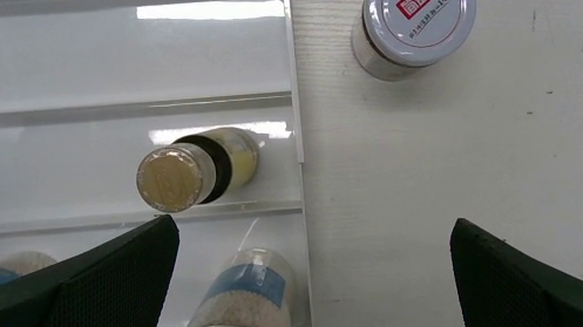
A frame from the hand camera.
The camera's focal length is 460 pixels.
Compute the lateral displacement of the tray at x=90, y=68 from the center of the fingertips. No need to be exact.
About 7 in to the left, I think.
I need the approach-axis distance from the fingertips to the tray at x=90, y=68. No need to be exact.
Roughly 7 in ahead of the tips.
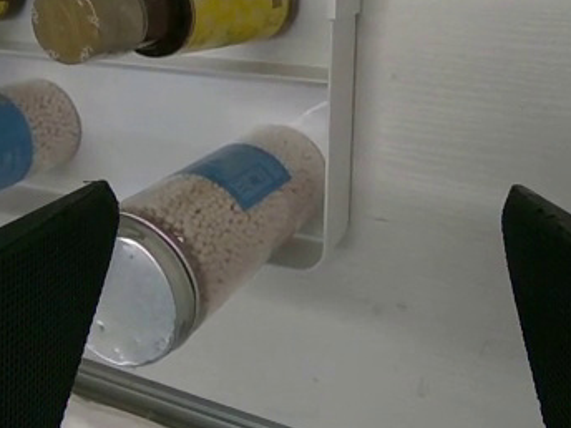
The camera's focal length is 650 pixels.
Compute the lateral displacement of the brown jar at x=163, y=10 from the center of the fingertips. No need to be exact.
About 2 in to the left, I think.
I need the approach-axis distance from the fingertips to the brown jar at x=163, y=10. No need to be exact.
Roughly 4 in ahead of the tips.
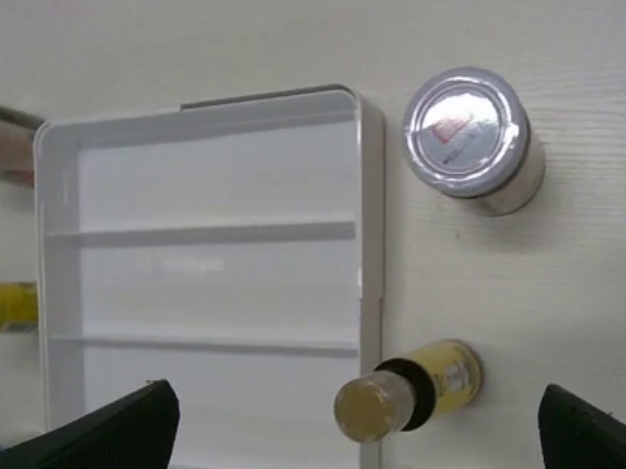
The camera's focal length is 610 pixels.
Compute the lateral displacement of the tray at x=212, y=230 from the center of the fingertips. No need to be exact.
About 5 in to the left, I think.
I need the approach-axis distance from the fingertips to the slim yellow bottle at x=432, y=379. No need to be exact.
Roughly 4 in ahead of the tips.
